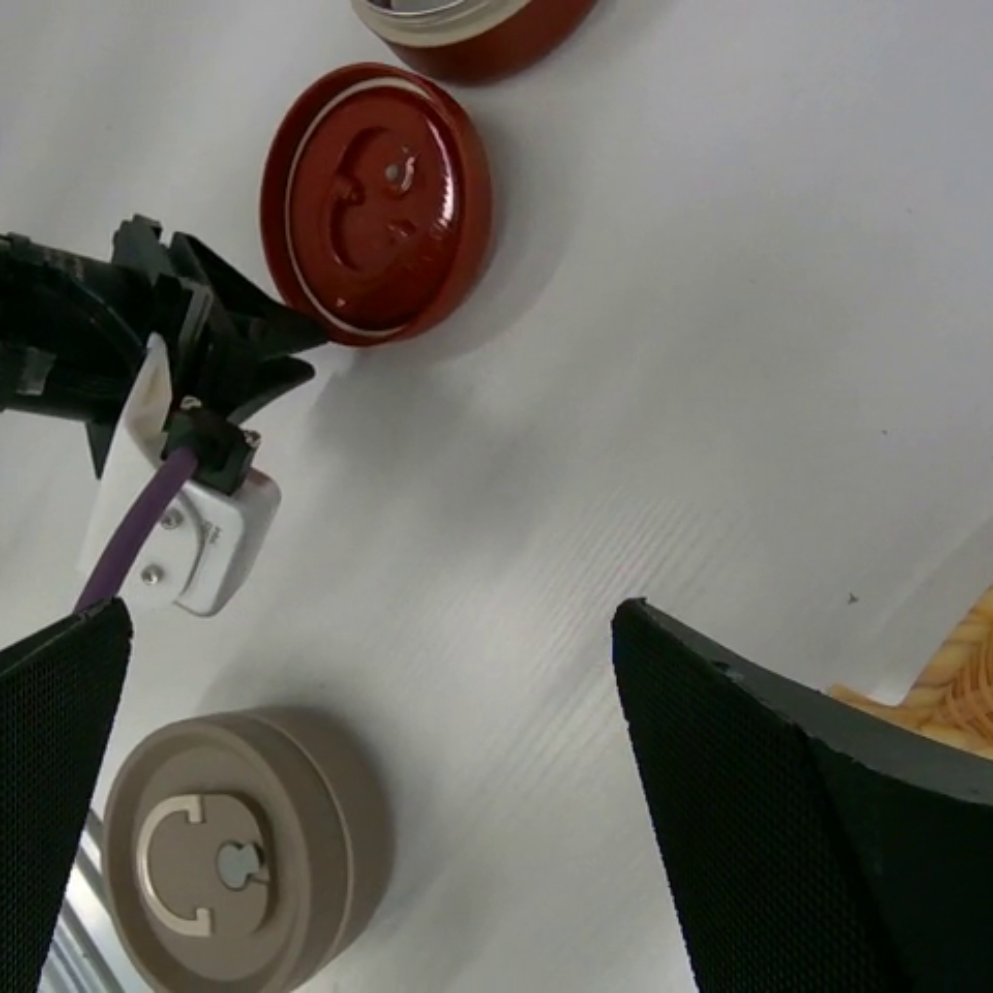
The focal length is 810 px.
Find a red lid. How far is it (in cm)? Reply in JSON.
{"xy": [377, 174], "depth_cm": 35.1}
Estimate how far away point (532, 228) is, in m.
0.346
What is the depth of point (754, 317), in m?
0.300
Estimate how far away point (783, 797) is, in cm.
8.6
